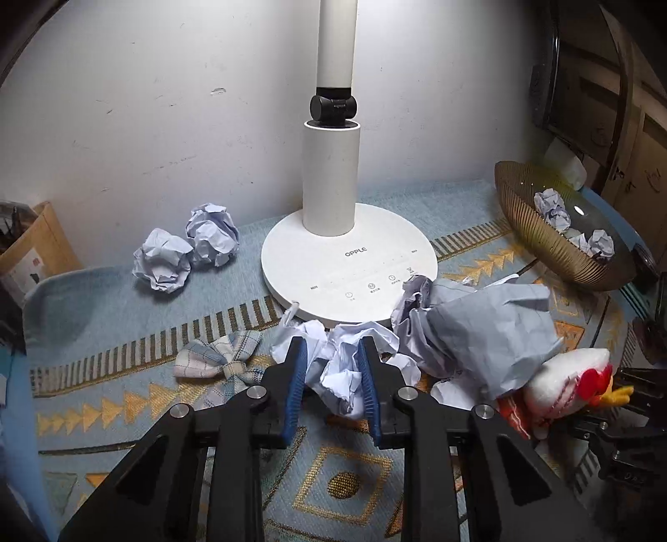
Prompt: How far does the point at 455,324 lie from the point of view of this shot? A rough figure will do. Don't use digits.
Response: Twelve centimetres

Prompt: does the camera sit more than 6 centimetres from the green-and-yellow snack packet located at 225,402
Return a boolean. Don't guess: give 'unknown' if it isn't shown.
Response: unknown

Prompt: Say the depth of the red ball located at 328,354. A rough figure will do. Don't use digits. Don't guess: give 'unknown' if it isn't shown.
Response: unknown

